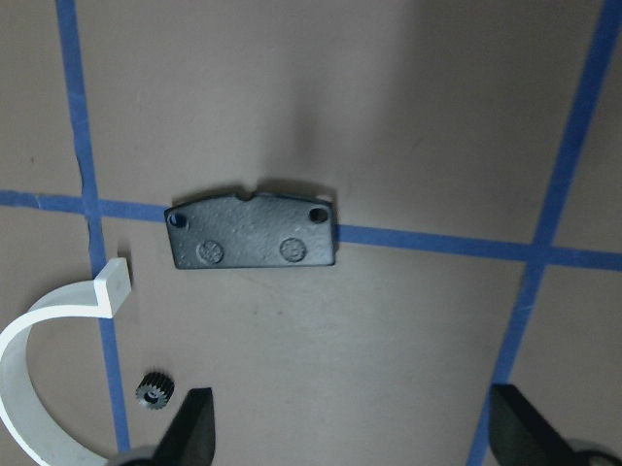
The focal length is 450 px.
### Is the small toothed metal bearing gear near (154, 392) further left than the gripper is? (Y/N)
Y

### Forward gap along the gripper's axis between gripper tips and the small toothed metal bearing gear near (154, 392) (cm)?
12

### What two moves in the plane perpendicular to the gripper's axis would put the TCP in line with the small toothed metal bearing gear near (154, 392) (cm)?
left 11, down 6

